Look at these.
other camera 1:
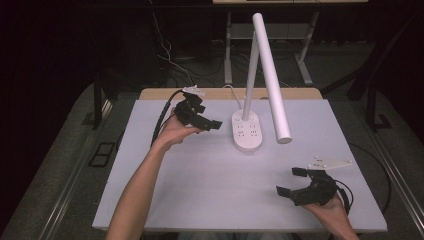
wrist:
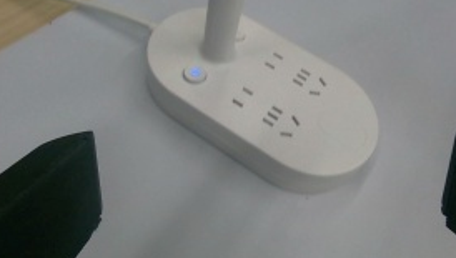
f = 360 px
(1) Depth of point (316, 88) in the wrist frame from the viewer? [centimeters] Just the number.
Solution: 26.0
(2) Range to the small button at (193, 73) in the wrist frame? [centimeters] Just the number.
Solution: 24.7
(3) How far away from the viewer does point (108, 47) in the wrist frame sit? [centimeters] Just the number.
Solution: 29.1
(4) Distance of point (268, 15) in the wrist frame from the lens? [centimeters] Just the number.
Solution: 33.9
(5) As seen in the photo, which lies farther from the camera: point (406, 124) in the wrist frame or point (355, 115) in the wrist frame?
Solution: point (406, 124) in the wrist frame
